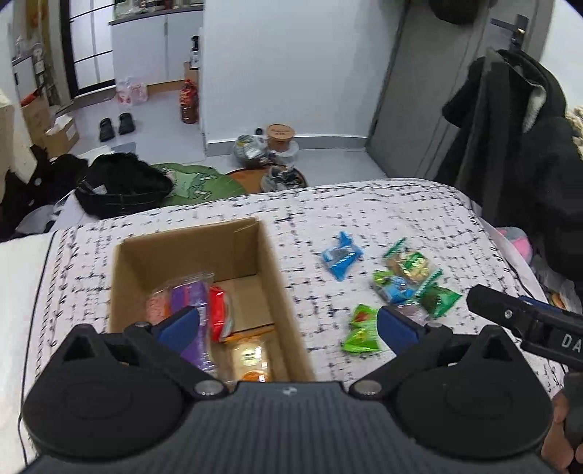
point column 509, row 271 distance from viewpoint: 33.4 cm
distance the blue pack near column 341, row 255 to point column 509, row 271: 30.0 cm
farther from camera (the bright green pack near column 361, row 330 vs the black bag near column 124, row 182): The black bag
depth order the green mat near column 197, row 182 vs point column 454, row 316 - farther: The green mat near column 197, row 182
